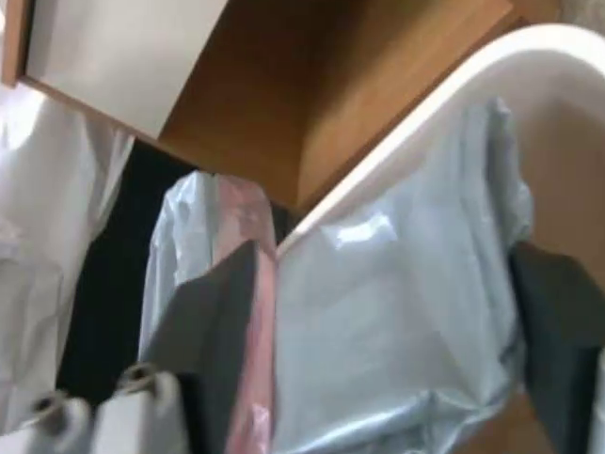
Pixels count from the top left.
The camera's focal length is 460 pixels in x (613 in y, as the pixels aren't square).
what is distance between the spot at pixel (71, 123) and the spot at pixel (7, 354)
Give it in cm. Write numbers in words. -> twenty-four centimetres
Tell me which of the spot at pixel (311, 76) and the spot at pixel (7, 354) is more distant from the lens. -> the spot at pixel (311, 76)
What's the depth of the spot at pixel (81, 242) in this frame, in cm? Write numbers in words. -> fifty-eight centimetres
what is distance of the spot at pixel (581, 123) to the camera
Give it in cm. Write numbers in words. -> fourteen centimetres
Let me know the depth of the spot at pixel (88, 111). Give it in cm. Write numbers in words. -> fifty-six centimetres
